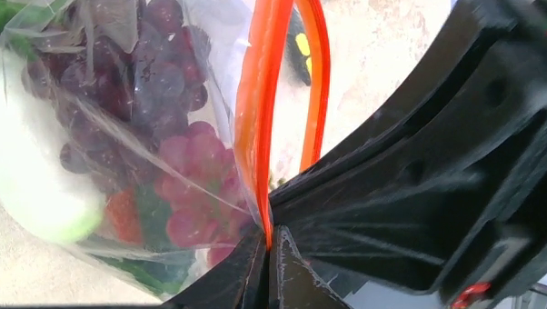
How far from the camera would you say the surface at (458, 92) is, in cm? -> Estimated at 10.9 cm.
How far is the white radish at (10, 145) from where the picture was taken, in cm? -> Depth: 21.6 cm.
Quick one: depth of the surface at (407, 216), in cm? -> Looks like 13.6 cm.
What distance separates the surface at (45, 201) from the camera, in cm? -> 22.3 cm from the camera.
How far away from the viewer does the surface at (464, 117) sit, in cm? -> 10.4 cm from the camera.
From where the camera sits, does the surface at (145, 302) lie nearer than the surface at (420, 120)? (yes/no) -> no
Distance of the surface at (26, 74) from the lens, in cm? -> Approximately 21.5 cm.
